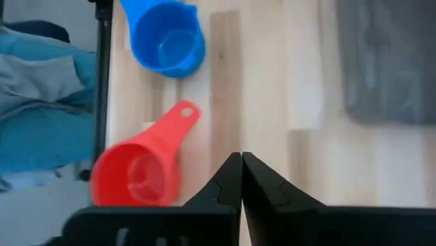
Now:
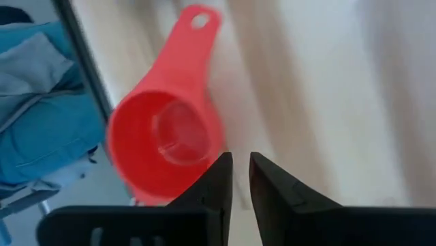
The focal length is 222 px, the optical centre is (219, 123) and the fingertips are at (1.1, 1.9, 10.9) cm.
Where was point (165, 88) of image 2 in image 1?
[148, 146]
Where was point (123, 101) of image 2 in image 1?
[116, 145]
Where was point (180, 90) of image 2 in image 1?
[158, 150]
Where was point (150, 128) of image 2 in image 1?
[128, 168]
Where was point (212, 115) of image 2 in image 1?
[175, 171]
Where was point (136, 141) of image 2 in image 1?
[114, 175]
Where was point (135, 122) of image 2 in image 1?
[119, 161]
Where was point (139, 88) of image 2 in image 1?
[131, 141]
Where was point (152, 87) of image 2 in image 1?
[140, 143]
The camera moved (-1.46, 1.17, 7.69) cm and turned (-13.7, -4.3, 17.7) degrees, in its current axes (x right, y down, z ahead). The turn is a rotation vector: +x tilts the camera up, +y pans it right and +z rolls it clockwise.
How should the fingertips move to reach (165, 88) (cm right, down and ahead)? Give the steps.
Same point in image 1: (148, 146)
Lens distortion: small
Without the rotation = (148, 146) rotated by (13.7, 4.3, -17.7) degrees = (168, 111)
Parallax in y = 111 − 88 = 23 px
Pixels from centre = 111 − 123 = -12 px
Depth = (focal length × move down − pixels from centre × move ahead) ÷ parallax = (222 × 1.17 − (-12) × 7.69) ÷ 23 = (259.74 − (-92.28)) ÷ 23 = 352.02 ÷ 23 = 15.3 cm
Right of the camera = (x − centre x) × depth ÷ focal length = (165 − 219) × 15.3 ÷ 222 = -3.7 cm
Down from the camera = (y − centre y) × depth ÷ focal length = (88 − 123) × 15.3 ÷ 222 = -2.4 cm
From the fingertips = (right, down, depth) − fingertips = (-3.7, -2.4, 15.3) − (1.1, 1.9, 10.9) = (-4.8, -4.3, 4.4) cm
Would closing now pinch that exact spot? no
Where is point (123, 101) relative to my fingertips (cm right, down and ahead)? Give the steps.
Same point in image 1: (116, 145)
Lens distortion: small
Without the rotation = (116, 145) rotated by (13.7, 4.3, -17.7) degrees = (139, 119)
Parallax in y = 119 − 101 = 18 px
Pixels from centre = 119 − 123 = -4 px
Depth = (focal length × move down − pixels from centre × move ahead) ÷ parallax = (222 × 1.17 − (-4) × 7.69) ÷ 18 = (259.74 − (-30.76)) ÷ 18 = 290.5 ÷ 18 = 16.1 cm
Right of the camera = (x − centre x) × depth ÷ focal length = (123 − 219) × 16.1 ÷ 222 = -7.0 cm
Down from the camera = (y − centre y) × depth ÷ focal length = (101 − 123) × 16.1 ÷ 222 = -1.6 cm
From the fingertips = (right, down, depth) − fingertips = (-7.0, -1.6, 16.1) − (1.1, 1.9, 10.9) = (-8.1, -3.5, 5.2) cm
Would closing now pinch that exact spot? no
